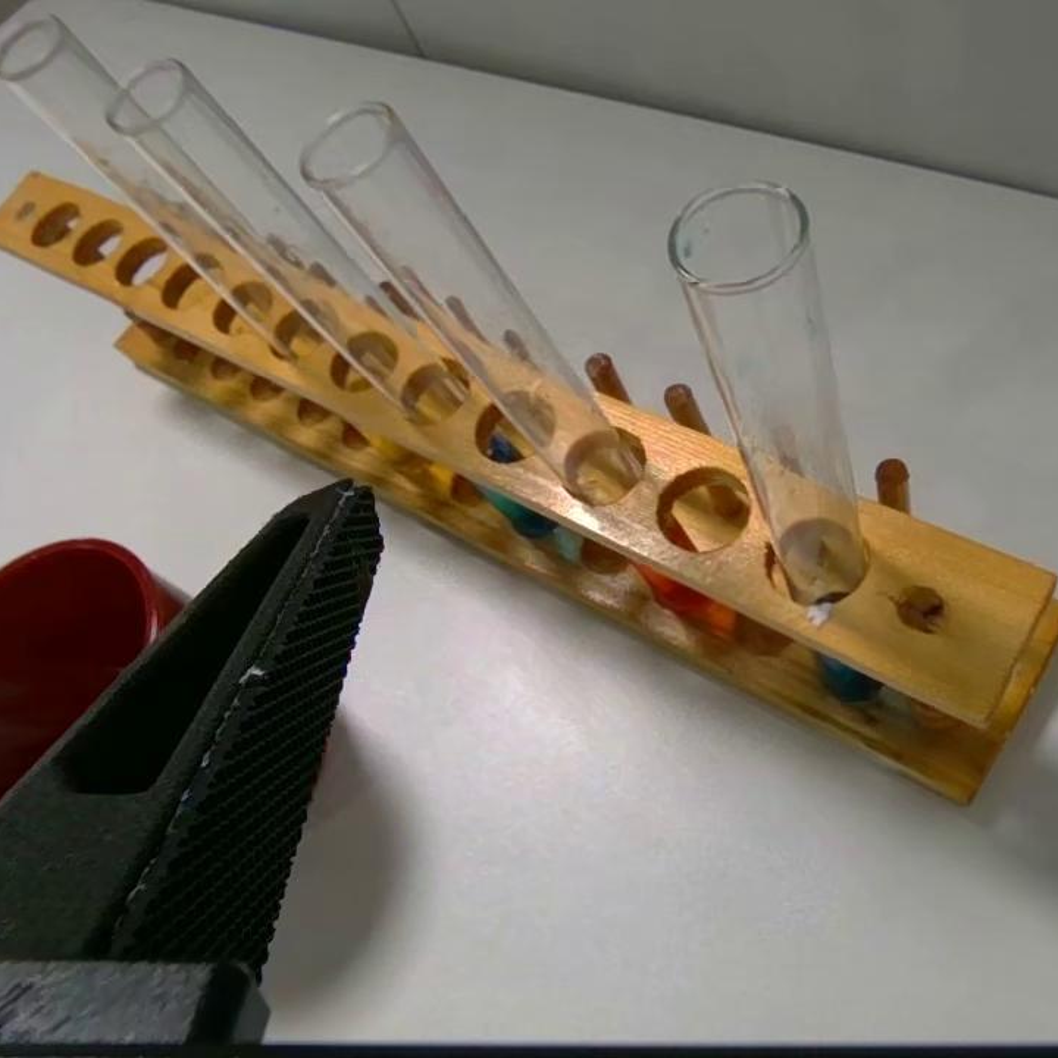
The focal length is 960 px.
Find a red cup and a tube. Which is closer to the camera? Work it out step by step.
Red cup: at (60, 619), depth ≈ 28.4 cm
Tube: at (368, 171), depth ≈ 14.9 cm
Depths: 14.9 < 28.4
Closer to the camera: tube
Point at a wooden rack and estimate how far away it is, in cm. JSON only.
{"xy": [949, 626], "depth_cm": 19.4}
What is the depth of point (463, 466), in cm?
24.9
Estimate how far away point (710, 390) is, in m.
0.349
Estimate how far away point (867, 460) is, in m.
0.319
